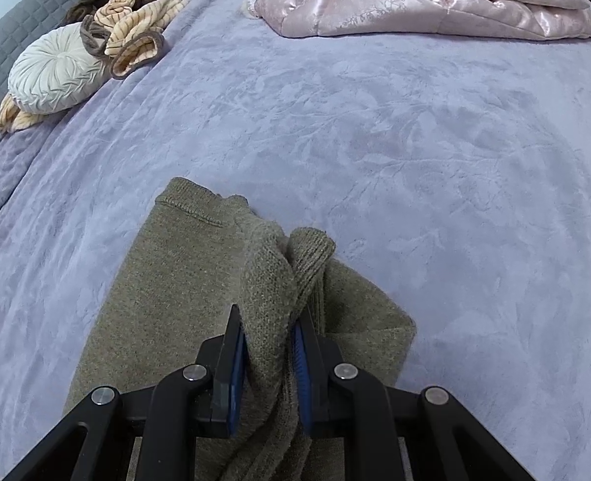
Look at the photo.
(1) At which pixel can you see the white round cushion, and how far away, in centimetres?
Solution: (54, 74), 47 cm
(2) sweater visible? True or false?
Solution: True.
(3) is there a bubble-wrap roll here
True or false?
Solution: False.
